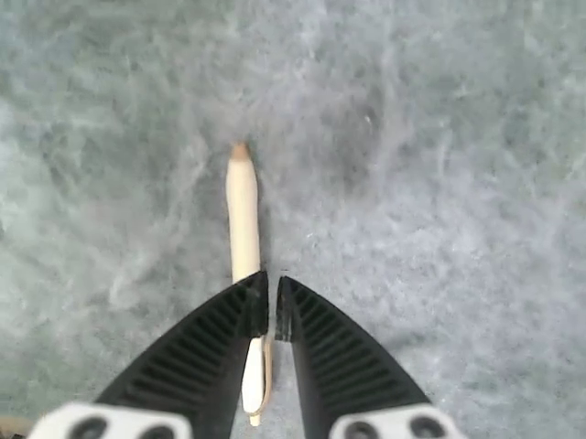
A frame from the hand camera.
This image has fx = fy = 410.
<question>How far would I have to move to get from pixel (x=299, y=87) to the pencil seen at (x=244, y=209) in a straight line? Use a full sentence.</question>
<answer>Taking depth into account, pixel (x=299, y=87) and the pencil seen at (x=244, y=209) are 48 millimeters apart.</answer>
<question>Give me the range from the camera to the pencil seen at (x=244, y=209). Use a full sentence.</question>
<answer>The photo places the pencil seen at (x=244, y=209) at a depth of 153 millimeters.</answer>
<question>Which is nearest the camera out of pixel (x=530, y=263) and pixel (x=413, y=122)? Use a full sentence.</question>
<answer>In the depth comparison of pixel (x=530, y=263) and pixel (x=413, y=122), the closer one is pixel (x=413, y=122).</answer>
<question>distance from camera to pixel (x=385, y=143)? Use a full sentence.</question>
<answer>As far as I can tell, pixel (x=385, y=143) is 146 millimeters from the camera.</answer>
